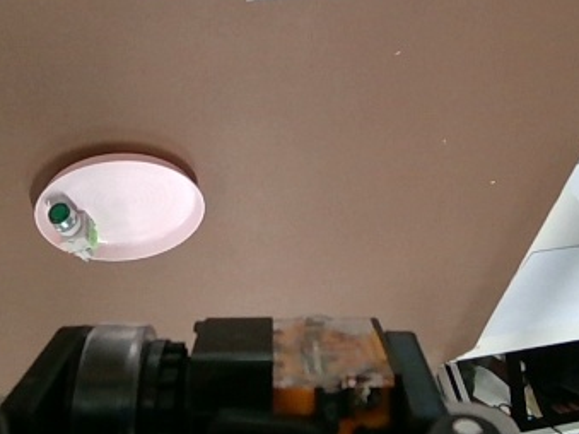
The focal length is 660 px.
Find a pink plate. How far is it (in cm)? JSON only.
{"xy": [146, 205], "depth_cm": 74.1}
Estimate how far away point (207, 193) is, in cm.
75.9
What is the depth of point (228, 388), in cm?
12.8
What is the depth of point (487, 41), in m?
0.661
